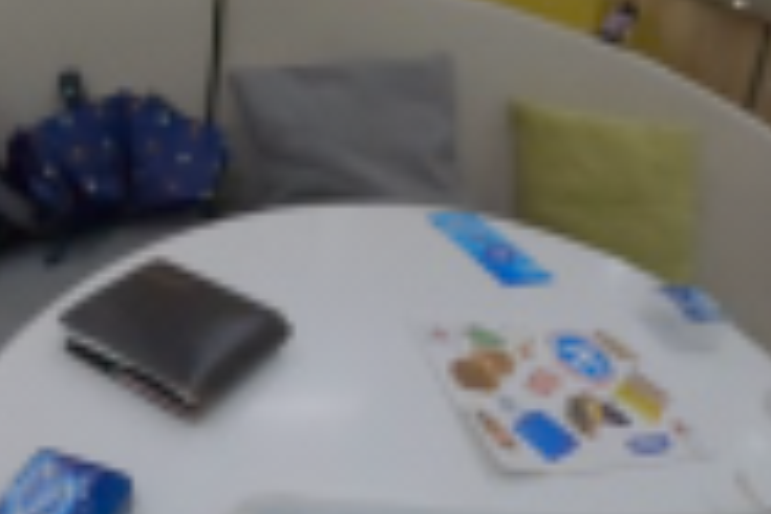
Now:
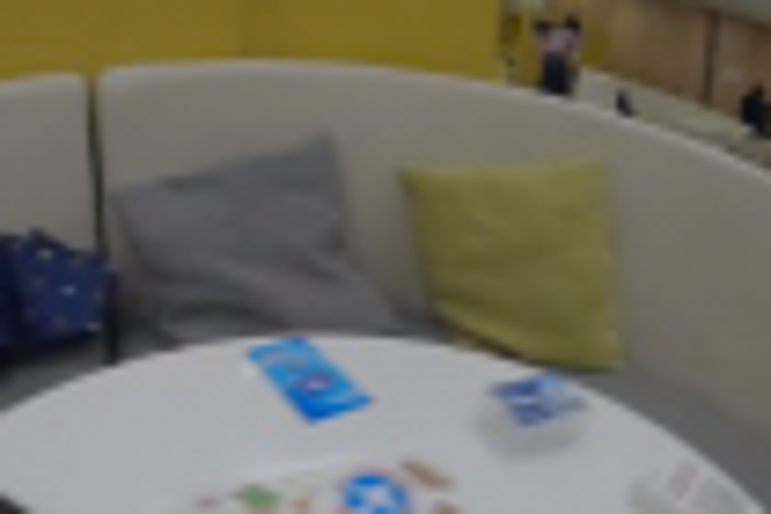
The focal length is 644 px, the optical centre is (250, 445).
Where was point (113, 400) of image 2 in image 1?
[311, 235]
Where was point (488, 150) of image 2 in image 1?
[592, 99]
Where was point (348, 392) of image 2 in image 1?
[531, 267]
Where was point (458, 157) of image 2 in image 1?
[564, 100]
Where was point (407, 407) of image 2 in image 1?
[583, 291]
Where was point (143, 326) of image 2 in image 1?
[245, 208]
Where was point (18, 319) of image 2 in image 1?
[128, 177]
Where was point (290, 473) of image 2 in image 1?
[505, 323]
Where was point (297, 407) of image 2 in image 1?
[490, 270]
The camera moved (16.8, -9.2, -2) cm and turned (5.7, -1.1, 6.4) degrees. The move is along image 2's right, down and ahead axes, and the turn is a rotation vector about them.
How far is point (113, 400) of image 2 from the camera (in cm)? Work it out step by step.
Match in image 1: (311, 235)
Lens distortion: too large to triangulate
Depth by eye ≈ 56.9 cm
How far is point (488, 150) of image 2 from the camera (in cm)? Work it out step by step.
Match in image 1: (592, 99)
Lens distortion: too large to triangulate
Depth by eye ≈ 107.9 cm
